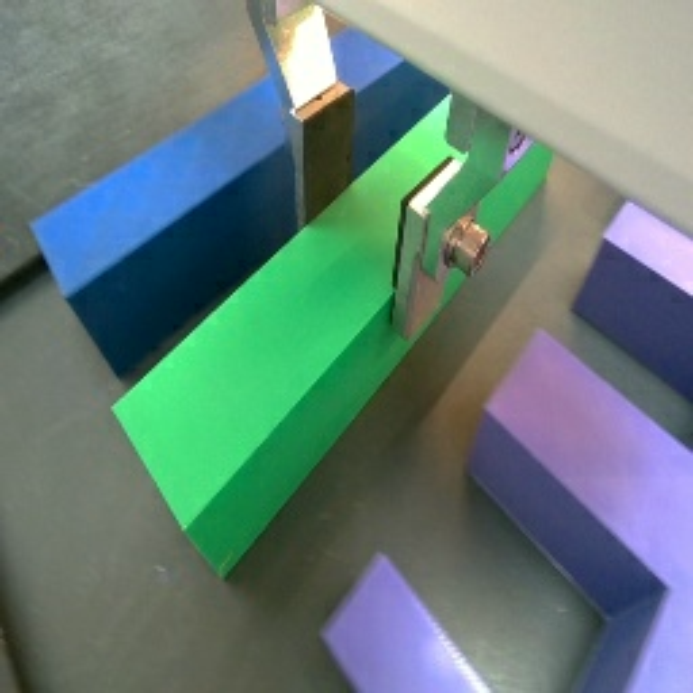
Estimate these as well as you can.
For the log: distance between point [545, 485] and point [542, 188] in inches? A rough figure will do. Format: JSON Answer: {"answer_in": 5}
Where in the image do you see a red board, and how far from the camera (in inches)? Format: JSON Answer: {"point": null, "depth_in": null}
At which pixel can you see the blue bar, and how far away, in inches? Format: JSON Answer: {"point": [163, 207], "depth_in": 6}
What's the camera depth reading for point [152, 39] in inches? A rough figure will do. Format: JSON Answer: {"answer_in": 8}
